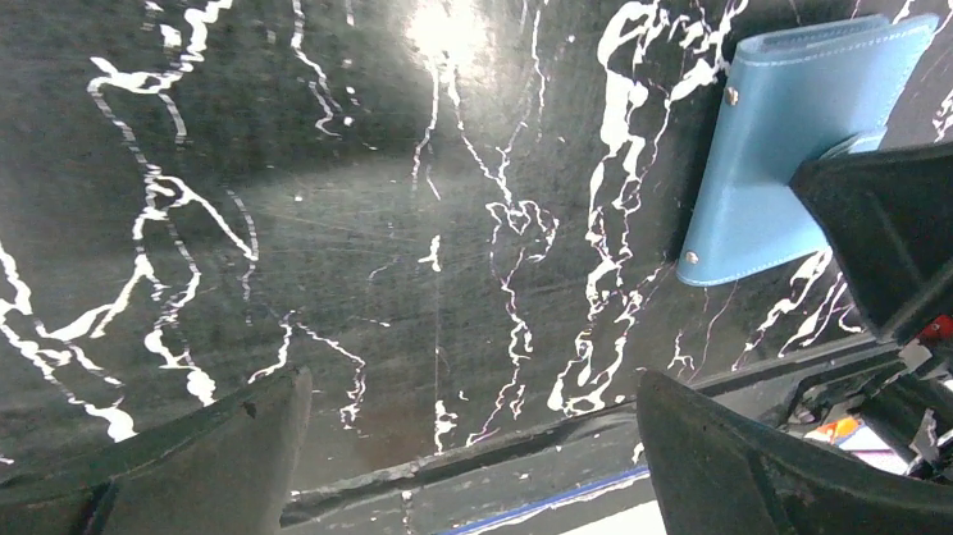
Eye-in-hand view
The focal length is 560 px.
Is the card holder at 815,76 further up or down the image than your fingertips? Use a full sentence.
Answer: In the image, the card holder at 815,76 appears further up.
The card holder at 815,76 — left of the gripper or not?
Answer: No.
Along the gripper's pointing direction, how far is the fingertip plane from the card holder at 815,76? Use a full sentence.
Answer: In the gripper's forward direction, the gap from the tips to the card holder at 815,76 measures 10.8 cm.
